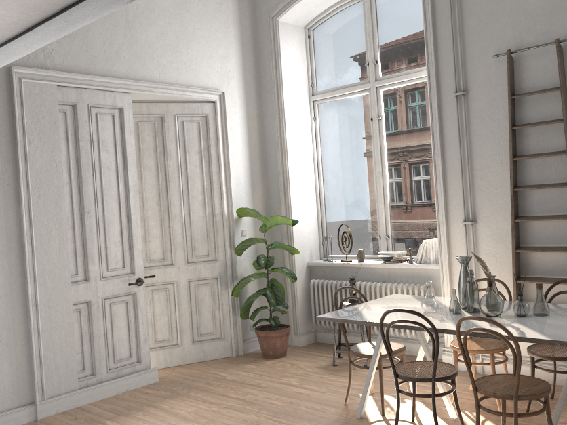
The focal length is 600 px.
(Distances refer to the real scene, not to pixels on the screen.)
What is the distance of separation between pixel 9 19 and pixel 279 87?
15.3 feet

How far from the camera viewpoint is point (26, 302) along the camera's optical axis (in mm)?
4894

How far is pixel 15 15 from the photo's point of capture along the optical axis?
7.66 feet

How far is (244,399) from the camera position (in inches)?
202

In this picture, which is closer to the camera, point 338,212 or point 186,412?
point 186,412

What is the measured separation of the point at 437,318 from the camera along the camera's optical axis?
13.8 ft

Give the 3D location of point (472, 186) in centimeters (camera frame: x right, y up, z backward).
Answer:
(168, 24, -544)

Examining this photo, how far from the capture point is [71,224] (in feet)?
17.3

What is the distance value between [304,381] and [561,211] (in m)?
2.64

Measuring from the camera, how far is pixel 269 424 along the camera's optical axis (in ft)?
14.8

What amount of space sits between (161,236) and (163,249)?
138 mm

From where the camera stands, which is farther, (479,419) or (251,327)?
(251,327)

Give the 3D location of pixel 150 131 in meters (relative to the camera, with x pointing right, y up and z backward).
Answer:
(-1.40, 0.86, -6.28)

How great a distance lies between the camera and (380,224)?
21.8ft

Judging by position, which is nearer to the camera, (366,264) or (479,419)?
(479,419)

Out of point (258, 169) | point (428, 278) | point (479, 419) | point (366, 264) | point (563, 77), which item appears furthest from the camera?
point (258, 169)

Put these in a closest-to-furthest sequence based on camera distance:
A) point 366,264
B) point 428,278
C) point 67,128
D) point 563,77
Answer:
1. point 563,77
2. point 67,128
3. point 428,278
4. point 366,264

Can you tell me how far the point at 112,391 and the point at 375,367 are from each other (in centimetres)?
250

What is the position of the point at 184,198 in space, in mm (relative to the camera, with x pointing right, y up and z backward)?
(-1062, 146, -6431)

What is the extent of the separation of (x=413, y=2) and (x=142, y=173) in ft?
10.9

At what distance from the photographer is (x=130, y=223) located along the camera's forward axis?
571 centimetres

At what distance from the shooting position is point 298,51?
7.09 m

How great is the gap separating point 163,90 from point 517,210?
352 cm
